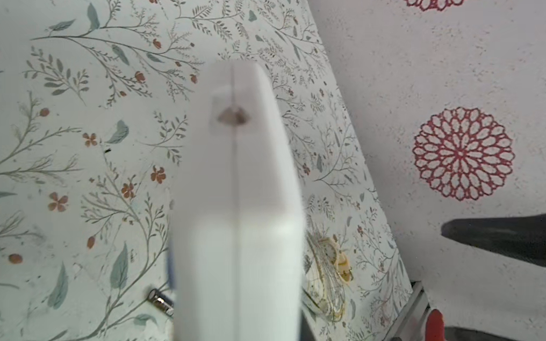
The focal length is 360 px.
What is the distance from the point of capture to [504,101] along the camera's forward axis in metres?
0.69

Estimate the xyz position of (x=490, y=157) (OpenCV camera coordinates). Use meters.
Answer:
(0.406, -0.028, 0.714)

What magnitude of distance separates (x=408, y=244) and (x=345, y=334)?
1.209 ft

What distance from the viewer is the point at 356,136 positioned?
780 millimetres

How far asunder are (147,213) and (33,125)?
0.362ft

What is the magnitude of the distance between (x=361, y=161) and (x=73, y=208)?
0.59m

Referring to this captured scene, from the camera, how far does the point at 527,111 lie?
0.67m

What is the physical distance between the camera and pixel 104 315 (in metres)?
0.26

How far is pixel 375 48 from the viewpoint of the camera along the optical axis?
80.3 centimetres

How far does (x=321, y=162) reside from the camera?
0.61m

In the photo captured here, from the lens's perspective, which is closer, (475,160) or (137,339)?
(137,339)

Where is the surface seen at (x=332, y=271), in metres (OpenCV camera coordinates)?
(0.067, 0.109, 0.452)

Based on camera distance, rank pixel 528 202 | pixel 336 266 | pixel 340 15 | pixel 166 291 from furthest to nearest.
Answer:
pixel 340 15, pixel 528 202, pixel 336 266, pixel 166 291

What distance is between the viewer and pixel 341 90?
855mm

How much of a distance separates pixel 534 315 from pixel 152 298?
71.1cm

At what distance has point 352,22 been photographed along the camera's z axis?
0.82 metres

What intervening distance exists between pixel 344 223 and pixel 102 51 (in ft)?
1.43

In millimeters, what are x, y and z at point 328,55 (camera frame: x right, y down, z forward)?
(130, -265, 862)

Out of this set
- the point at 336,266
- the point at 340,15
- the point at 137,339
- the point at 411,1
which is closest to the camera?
the point at 137,339

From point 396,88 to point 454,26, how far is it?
0.516 feet

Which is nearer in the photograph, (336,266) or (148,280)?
(148,280)

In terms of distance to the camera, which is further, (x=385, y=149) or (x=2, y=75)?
(x=385, y=149)

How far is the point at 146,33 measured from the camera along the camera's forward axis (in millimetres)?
366
